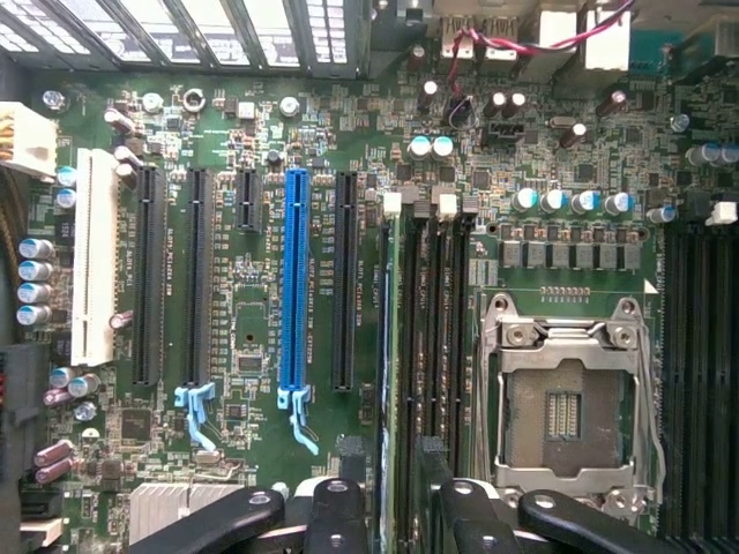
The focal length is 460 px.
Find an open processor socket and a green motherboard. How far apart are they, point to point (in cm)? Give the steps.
Open processor socket: at (566, 398), depth ≈ 19.6 cm
Green motherboard: at (244, 128), depth ≈ 19.6 cm
Offset across the image ≈ 18.2 cm
Depth offset = 19.6 − 19.6 = 0.0 cm
Distance = √(offset across the image² + depth offset²) = √(18.2² + 0.0²) = 18.2 cm
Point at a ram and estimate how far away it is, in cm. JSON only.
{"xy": [392, 347], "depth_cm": 18.6}
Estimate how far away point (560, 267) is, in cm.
19.6
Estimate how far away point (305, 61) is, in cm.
18.4
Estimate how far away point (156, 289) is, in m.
0.187
